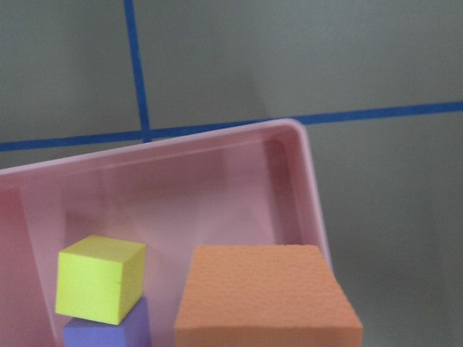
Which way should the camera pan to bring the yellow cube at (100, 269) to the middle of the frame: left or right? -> Left.
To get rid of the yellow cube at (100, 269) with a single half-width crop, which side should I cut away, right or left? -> Left.
